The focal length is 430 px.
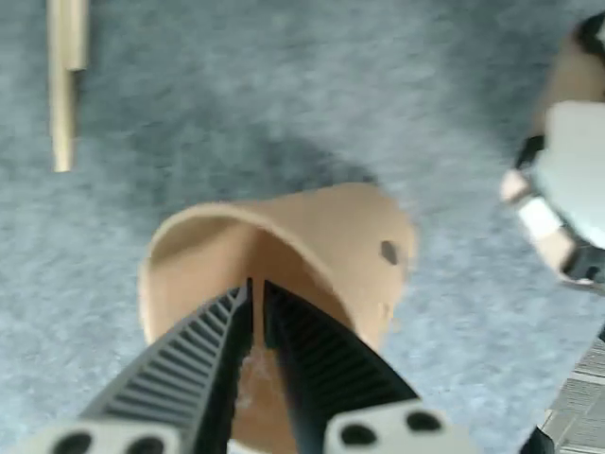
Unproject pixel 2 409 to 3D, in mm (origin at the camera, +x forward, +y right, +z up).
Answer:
(228, -160, -98)

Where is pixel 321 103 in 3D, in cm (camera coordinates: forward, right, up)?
(17.7, 0.9, 5.1)

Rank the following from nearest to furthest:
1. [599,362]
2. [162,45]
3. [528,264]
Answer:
[162,45], [528,264], [599,362]

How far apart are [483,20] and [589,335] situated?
0.180 meters

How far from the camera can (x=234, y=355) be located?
105mm

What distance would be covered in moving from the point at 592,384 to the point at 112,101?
3.914ft

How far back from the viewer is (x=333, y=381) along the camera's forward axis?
0.090 m

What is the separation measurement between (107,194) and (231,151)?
2.23 inches

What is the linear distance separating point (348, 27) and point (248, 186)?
76mm

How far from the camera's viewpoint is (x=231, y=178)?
0.186 metres

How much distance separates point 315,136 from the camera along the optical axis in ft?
0.597

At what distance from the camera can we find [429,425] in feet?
0.247

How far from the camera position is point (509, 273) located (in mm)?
216

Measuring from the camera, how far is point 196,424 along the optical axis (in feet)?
0.258

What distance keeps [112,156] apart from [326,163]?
0.090 meters

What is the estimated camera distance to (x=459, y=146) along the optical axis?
18.8 cm

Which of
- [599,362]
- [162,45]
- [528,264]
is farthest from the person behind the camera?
[599,362]

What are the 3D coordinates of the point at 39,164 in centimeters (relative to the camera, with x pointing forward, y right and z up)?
(17.7, -10.8, 2.6)

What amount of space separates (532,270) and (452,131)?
87mm

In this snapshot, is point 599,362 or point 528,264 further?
point 599,362

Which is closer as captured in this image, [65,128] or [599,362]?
[65,128]

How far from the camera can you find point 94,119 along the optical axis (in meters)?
0.172

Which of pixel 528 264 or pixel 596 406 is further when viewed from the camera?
pixel 596 406
